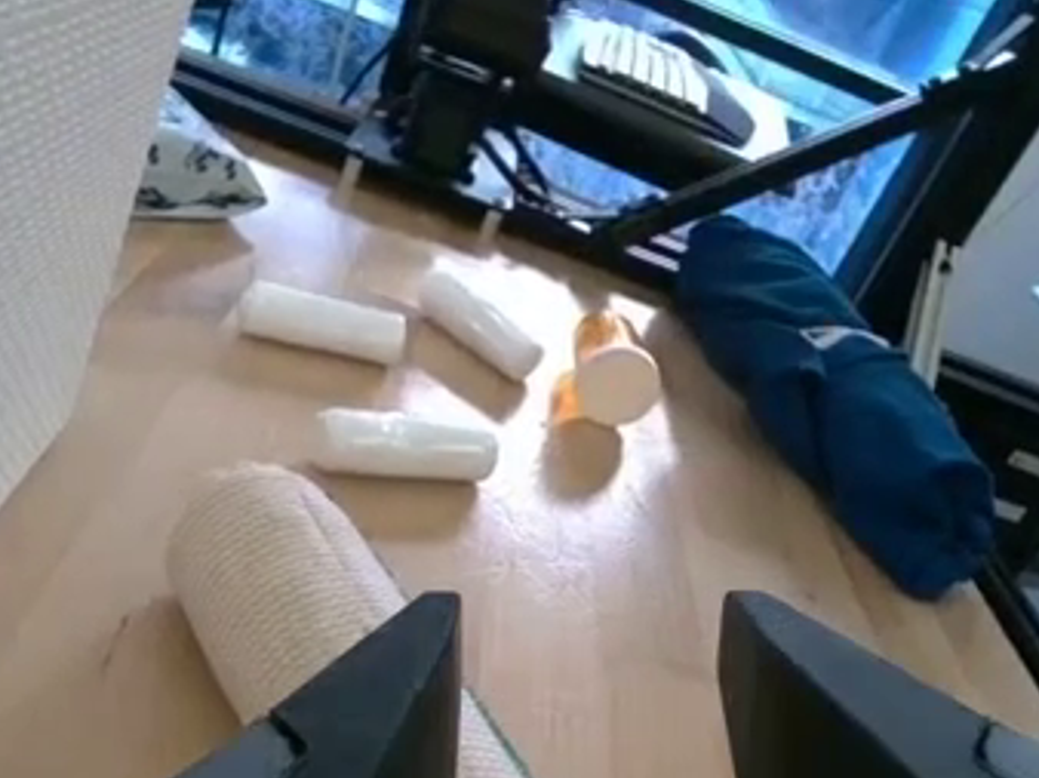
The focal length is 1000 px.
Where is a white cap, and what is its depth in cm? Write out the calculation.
Position in the image: (616, 379)
Endpoints: (576, 384), (659, 384)
Size in pixels = 659 - 576 = 83 px
True size ≈ 4.7 cm
Depth = focal length · true size / size in pixels = 1000 · 4.7 / 83 = 56.6 cm
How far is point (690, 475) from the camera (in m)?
0.537
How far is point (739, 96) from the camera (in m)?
1.240
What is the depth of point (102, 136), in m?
0.272
